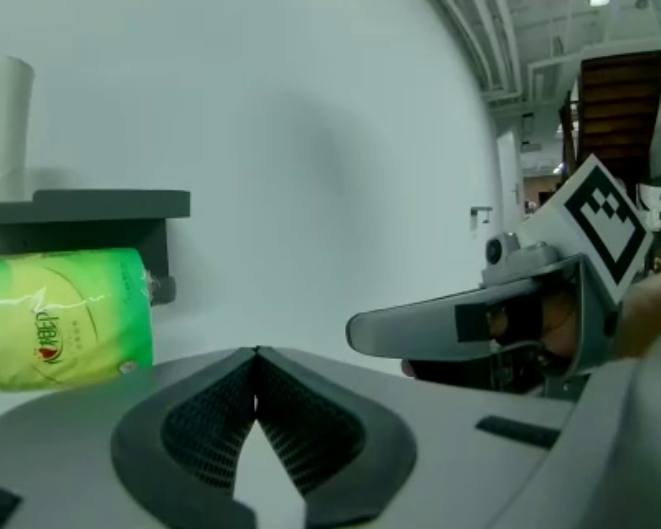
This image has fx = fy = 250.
- the smooth white wall at (275, 43) observed depth: 28.8 cm.
- the surface at (298, 285) or the cylindrical roll at (57, 319) nearer camera: The cylindrical roll at (57, 319).
- distance camera to the surface at (166, 23): 16.4 cm.
- range delta the surface at (437, 38) minus the surface at (233, 2): 80.6 cm.
- excess range of the surface at (463, 149) relative to the surface at (114, 359): 111.9 cm.
